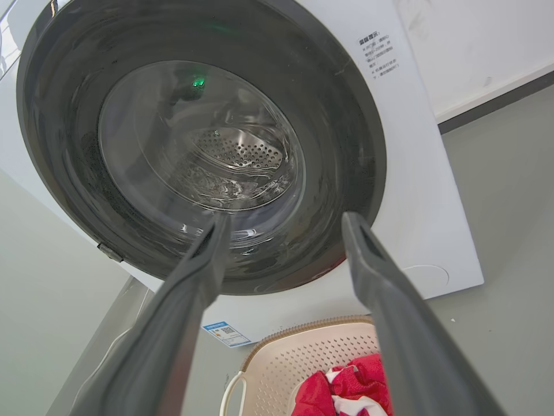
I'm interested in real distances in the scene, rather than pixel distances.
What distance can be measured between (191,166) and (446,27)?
2.649ft

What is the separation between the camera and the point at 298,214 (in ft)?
1.461

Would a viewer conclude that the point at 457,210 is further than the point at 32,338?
No

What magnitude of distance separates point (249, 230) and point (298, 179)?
14.0 centimetres

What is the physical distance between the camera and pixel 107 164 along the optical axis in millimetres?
440

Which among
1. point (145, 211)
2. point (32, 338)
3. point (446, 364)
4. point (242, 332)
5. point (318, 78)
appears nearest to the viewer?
point (446, 364)

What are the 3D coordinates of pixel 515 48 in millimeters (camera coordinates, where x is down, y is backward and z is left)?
(-455, -766, -683)

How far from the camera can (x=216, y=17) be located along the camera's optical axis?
10.89 inches

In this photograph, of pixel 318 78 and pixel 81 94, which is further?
pixel 81 94

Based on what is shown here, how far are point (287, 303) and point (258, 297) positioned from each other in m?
0.063

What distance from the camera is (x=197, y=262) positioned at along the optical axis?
9.3cm

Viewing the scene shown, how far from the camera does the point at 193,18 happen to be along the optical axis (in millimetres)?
283

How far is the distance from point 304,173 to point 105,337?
4.289 feet

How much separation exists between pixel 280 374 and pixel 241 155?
0.458 meters

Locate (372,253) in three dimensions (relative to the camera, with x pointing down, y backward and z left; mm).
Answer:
(15, -92, -31)

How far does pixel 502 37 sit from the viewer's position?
2.479ft

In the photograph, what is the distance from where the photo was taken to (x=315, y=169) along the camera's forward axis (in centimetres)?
38.4

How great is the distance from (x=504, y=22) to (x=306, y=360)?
1.007m

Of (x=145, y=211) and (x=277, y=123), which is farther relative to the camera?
(x=145, y=211)

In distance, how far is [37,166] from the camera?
0.420 metres

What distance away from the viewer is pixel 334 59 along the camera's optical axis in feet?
0.902

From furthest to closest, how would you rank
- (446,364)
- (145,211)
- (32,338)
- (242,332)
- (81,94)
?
(32,338) > (242,332) > (145,211) > (81,94) > (446,364)

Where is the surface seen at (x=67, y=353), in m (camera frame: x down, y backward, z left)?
(0.589, -1.137, 0.847)
